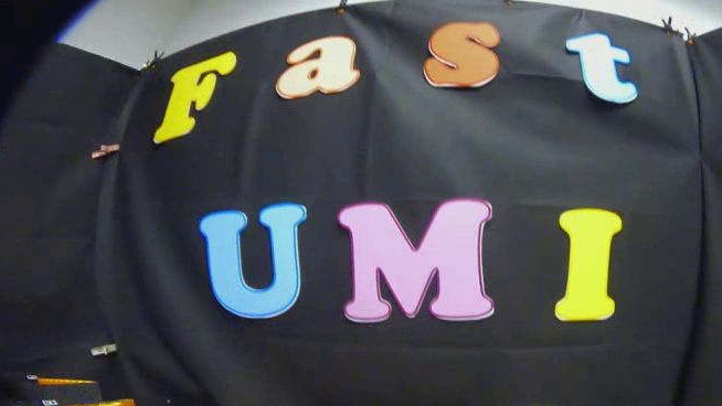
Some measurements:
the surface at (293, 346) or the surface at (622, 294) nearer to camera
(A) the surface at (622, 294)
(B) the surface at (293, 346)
A

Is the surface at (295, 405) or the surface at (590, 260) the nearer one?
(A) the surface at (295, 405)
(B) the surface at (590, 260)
B

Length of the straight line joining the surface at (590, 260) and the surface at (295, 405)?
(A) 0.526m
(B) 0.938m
B

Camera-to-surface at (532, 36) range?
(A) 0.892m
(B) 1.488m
A

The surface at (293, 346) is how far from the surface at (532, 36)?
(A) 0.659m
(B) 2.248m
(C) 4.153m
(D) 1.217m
D

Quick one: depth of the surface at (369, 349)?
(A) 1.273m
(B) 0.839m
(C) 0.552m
B

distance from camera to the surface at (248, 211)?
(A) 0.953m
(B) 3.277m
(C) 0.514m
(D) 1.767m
A

